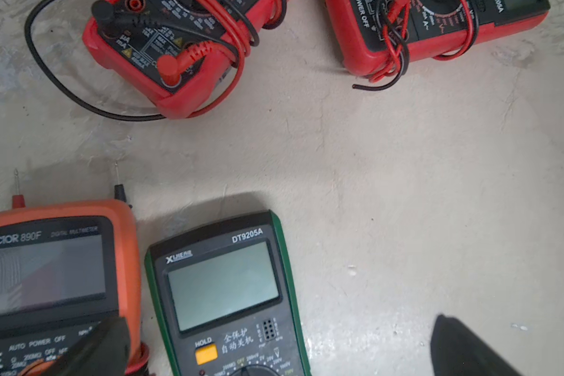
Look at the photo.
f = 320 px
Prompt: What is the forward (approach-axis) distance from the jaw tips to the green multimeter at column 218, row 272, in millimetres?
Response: 80 millimetres along the approach axis.

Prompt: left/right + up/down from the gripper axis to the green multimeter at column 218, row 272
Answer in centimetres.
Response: It's 3.8 centimetres to the left and 6.1 centimetres down in the gripper's frame.

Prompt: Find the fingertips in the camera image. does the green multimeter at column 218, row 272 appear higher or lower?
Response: The green multimeter at column 218, row 272 is higher in the camera image.

